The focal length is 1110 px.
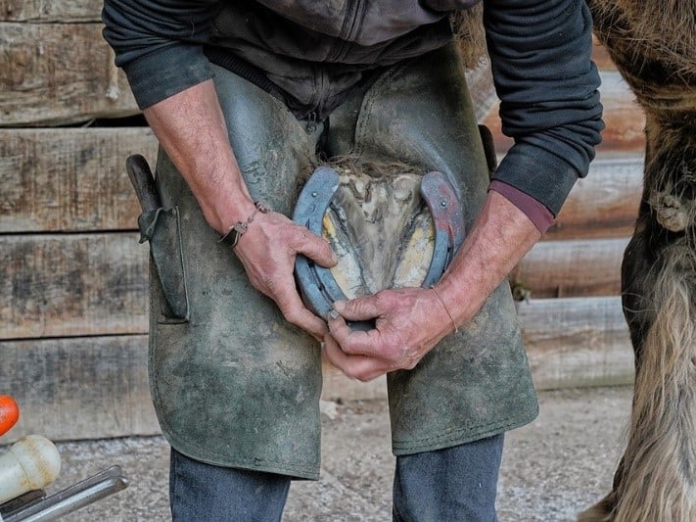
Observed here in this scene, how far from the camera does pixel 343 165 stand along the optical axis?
1.59m

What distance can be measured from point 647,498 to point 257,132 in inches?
41.9

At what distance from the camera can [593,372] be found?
301cm

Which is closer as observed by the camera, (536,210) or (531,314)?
(536,210)

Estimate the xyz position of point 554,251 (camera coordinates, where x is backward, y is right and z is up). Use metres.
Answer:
(-3.00, 0.56, 0.03)

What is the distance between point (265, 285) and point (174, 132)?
9.0 inches

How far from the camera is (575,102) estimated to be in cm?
145

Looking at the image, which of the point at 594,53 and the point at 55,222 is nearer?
the point at 55,222

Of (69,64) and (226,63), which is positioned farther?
(69,64)

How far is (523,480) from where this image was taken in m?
2.48

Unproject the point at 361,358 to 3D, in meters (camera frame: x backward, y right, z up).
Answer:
(-1.42, 0.02, -0.13)

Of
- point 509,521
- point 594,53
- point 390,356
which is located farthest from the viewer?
point 594,53

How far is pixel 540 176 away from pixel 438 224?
0.51ft

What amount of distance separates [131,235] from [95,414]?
44 centimetres

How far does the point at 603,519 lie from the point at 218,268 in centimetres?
106

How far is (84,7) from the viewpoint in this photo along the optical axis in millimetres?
2417

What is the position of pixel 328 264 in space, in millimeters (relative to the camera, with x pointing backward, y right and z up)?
(-1449, -26, -5)

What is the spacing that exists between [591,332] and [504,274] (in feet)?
5.21

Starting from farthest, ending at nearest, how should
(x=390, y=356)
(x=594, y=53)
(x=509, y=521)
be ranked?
(x=594, y=53), (x=509, y=521), (x=390, y=356)

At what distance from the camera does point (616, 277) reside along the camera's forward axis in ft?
10.0

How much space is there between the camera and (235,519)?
1.46m

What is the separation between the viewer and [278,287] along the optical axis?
1.41 m

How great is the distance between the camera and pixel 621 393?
3.01 meters
